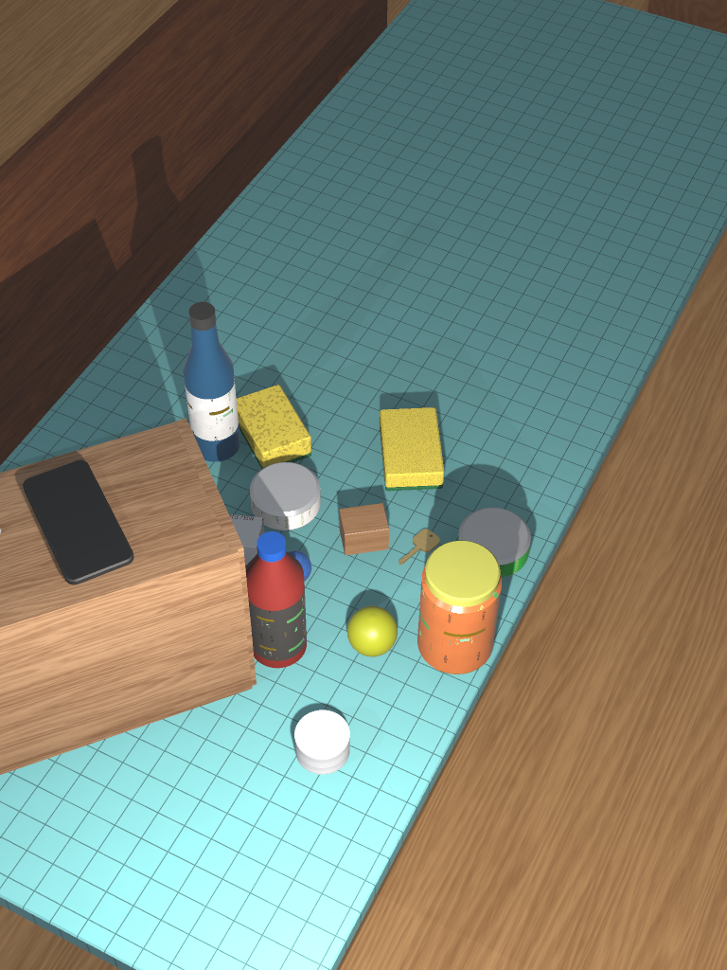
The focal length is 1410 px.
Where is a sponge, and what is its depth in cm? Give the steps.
Location: (273, 427)
Edges: (247, 441), (296, 414)
Size in pixels = √((296 − 247)² + (441 − 414)²) = 56 px
Actual size ≈ 7.0 cm
Depth = focal length × actual size / size in pixels = 1410 × 7.0 / 56 = 176.2 cm
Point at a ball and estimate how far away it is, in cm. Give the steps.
Location: (372, 631)
Edges: (347, 631), (397, 631)
Size in pixels = 397 − 347 = 50 px
Actual size ≈ 5.4 cm
Depth = focal length × actual size / size in pixels = 1410 × 5.4 / 50 = 152.3 cm
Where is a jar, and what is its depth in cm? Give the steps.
Location: (458, 607)
Edges: (420, 604), (497, 610)
Size in pixels = √((497 − 420)² + (610 − 604)²) = 77 px
Actual size ≈ 8.2 cm
Depth = focal length × actual size / size in pixels = 1410 × 8.2 / 77 = 150.2 cm
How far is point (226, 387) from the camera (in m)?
1.684
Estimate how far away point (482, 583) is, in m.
1.479
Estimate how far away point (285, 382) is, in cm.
186.2
